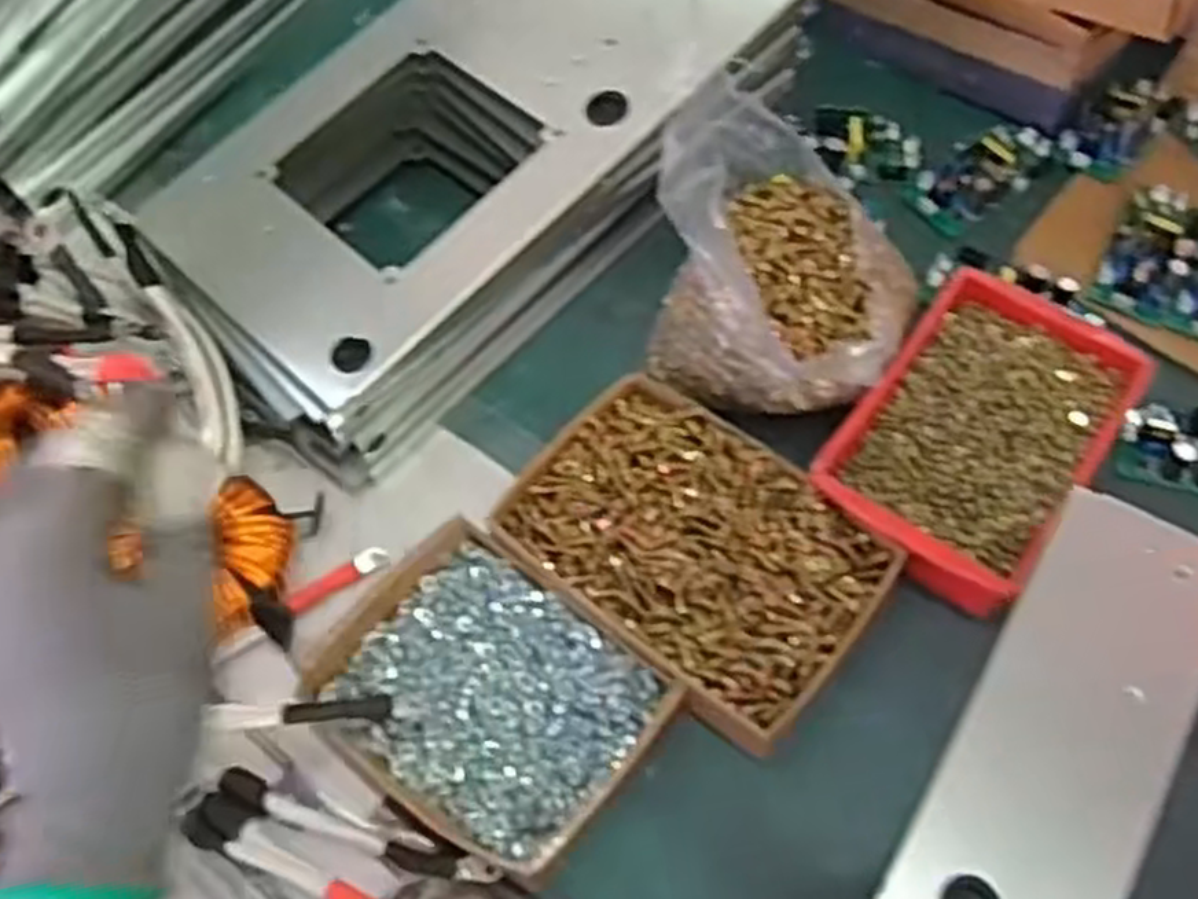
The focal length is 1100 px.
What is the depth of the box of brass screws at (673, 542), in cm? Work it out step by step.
Edges: (552, 439), (835, 671)
Real size ≈ 21.7 cm
Size in the image = sqrt((835 - 552)^2 + (671 - 439)^2) = 366 px
Distance = focal length * real size / size in the image = 1100 * 21.7 / 366 = 65.2 cm
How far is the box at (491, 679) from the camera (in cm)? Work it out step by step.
Edges: (361, 600), (605, 803)
Real size ≈ 18.1 cm
Size in the image = sqrt((605 - 361)^2 + (803 - 600)^2) = 317 px
Distance = focal length * real size / size in the image = 1100 * 18.1 / 317 = 62.8 cm
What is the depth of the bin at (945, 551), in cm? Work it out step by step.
Edges: (1079, 319), (913, 579)
Real size ≈ 19.0 cm
Size in the image = sqrt((1079 - 913)^2 + (579 - 319)^2) = 308 px
Distance = focal length * real size / size in the image = 1100 * 19.0 / 308 = 67.9 cm
